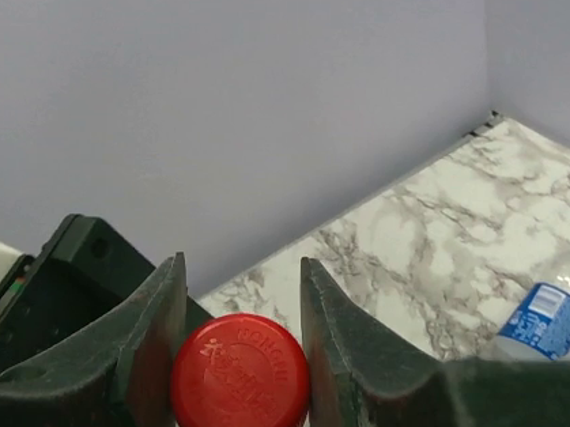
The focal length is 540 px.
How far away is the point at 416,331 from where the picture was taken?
0.65m

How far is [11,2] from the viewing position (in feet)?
1.66

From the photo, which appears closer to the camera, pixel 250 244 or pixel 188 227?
pixel 188 227

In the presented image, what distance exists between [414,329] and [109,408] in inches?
24.43

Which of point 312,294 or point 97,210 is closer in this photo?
point 312,294

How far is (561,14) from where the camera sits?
667mm

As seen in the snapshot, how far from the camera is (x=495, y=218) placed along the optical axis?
28.86 inches

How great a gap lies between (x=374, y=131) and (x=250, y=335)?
0.72 metres

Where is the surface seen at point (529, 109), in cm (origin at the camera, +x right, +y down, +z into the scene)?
(37.3, -15.9, 81.5)

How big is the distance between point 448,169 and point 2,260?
2.383 feet

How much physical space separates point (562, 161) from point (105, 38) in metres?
0.63

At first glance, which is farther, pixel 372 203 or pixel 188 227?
pixel 372 203

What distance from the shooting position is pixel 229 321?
118 millimetres

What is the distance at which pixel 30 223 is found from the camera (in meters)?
0.64

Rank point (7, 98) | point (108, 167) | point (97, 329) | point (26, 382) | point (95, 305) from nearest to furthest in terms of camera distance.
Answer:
point (26, 382) < point (97, 329) < point (95, 305) < point (7, 98) < point (108, 167)

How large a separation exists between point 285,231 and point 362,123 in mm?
204

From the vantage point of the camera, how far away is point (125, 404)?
80 millimetres

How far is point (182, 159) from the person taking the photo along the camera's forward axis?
0.69 meters

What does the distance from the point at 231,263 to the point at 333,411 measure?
74.8 cm

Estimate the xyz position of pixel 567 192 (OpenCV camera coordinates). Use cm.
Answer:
(38.1, -2.9, 72.5)

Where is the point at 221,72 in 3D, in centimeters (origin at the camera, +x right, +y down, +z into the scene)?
(-7.8, -17.2, 64.6)

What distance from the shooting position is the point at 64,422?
58mm

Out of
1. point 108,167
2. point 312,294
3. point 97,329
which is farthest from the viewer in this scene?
point 108,167
